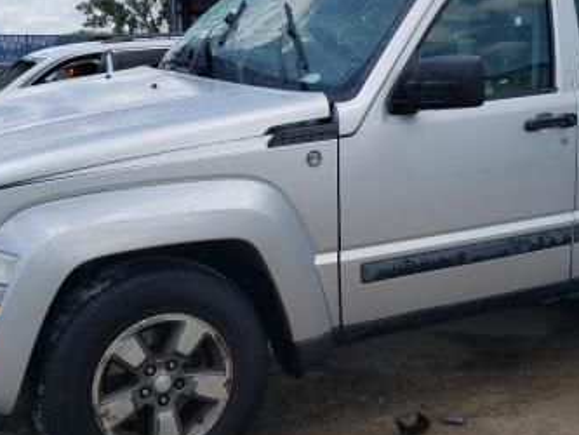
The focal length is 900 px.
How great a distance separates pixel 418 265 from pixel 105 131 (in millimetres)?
1331

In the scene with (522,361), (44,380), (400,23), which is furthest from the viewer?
(522,361)

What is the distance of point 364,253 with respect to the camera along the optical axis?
350 centimetres

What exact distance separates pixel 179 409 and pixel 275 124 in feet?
3.58

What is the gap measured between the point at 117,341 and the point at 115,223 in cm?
41

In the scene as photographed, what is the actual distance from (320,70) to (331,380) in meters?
1.59

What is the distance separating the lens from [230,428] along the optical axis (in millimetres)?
3328

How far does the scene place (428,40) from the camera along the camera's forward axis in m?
3.64

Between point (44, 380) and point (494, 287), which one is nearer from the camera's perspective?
point (44, 380)

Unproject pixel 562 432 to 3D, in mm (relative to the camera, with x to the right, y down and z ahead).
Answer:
(1144, 900, 3738)

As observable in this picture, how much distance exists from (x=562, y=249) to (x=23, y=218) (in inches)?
91.3

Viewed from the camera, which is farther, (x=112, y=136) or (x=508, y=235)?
(x=508, y=235)

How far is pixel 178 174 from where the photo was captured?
3149mm

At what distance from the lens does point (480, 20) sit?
3.81m

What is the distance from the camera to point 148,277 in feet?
10.2

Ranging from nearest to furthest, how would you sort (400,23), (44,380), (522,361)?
(44,380) < (400,23) < (522,361)

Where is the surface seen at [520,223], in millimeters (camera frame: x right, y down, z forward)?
(998, 26, 3851)

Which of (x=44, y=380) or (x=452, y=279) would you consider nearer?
(x=44, y=380)

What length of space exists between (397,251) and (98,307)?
3.93 ft

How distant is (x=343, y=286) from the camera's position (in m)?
3.48

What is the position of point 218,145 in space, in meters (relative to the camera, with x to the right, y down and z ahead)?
(-0.25, -0.25, 3.20)

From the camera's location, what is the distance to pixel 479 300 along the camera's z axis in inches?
151

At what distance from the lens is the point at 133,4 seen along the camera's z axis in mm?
37152
